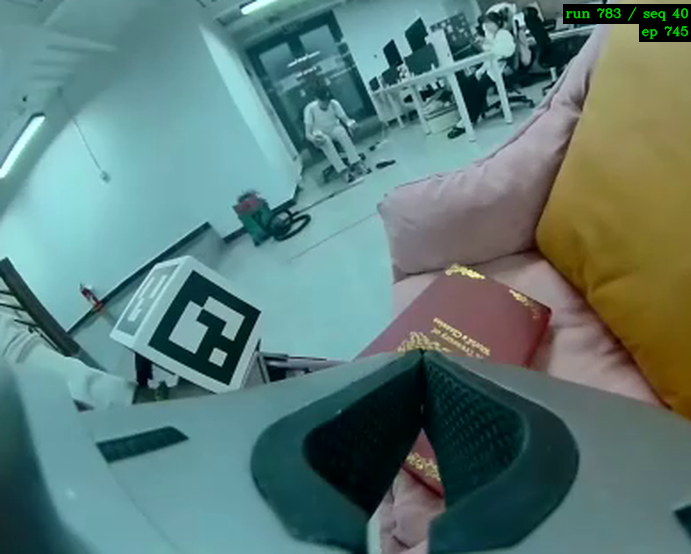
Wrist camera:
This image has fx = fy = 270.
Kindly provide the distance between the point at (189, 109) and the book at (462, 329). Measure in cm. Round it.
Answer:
About 329 centimetres apart.
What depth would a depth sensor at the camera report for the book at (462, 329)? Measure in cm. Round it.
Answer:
Around 31 centimetres.
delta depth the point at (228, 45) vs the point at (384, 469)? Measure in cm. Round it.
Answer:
Roughly 273 centimetres farther from the camera.
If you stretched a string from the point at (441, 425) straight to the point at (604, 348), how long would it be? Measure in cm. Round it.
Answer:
Somewhere around 31 centimetres.
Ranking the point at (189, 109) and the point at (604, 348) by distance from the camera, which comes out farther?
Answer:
The point at (189, 109) sits farther back.
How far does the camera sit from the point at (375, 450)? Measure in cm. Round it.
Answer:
Estimated at 9 centimetres.
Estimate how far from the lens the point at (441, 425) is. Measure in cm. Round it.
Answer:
It's about 10 centimetres away.
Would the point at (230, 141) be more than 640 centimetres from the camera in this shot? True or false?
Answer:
false
